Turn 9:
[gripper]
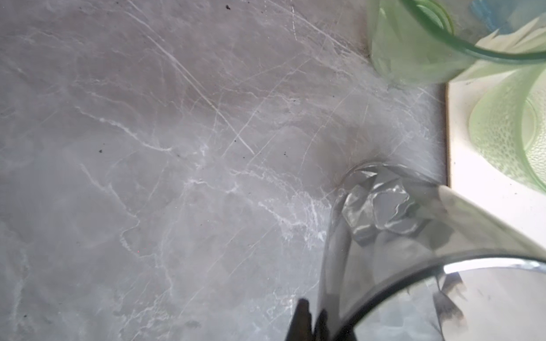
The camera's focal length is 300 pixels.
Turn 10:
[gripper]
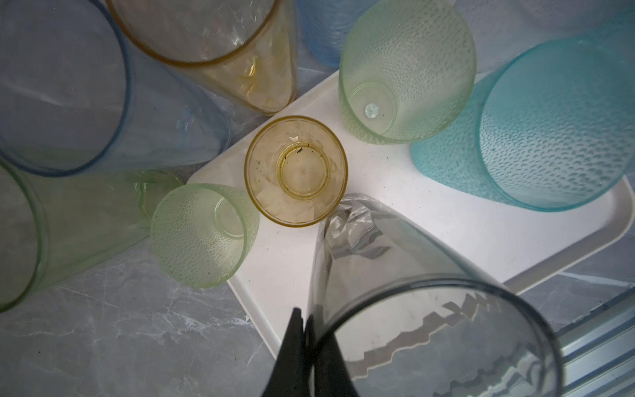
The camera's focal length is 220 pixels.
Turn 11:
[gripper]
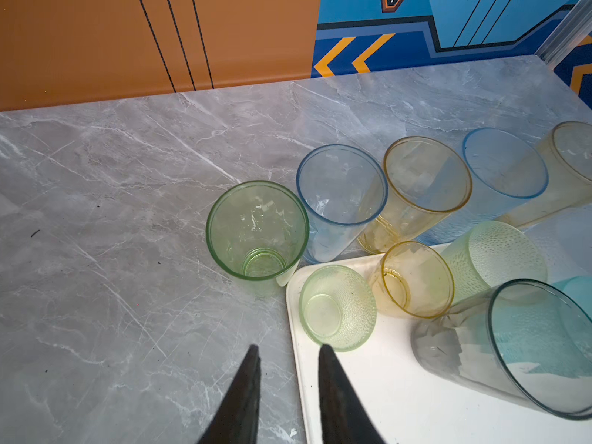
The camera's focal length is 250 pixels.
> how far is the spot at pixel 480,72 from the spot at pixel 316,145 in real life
about 42 centimeters
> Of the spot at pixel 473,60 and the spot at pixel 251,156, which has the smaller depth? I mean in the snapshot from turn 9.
the spot at pixel 473,60
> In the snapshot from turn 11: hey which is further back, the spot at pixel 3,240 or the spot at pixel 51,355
the spot at pixel 3,240
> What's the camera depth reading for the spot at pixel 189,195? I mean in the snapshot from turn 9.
about 25 centimeters
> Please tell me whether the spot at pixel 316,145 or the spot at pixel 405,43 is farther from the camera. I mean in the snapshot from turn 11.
the spot at pixel 405,43
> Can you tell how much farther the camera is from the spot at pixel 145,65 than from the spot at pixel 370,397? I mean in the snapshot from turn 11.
about 15 centimeters
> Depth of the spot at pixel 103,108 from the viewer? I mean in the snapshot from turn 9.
about 26 centimeters
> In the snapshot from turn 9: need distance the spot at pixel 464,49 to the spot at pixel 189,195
about 22 centimeters
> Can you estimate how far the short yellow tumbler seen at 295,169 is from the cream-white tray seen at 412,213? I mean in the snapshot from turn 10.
about 13 centimeters
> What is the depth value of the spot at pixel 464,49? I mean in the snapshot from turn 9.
about 7 centimeters
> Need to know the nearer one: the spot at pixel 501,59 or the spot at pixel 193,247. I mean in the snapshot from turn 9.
the spot at pixel 501,59
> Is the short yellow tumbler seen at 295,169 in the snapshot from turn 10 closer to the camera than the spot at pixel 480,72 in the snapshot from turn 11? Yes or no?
yes
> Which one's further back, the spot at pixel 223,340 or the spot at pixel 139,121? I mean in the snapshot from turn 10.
the spot at pixel 223,340
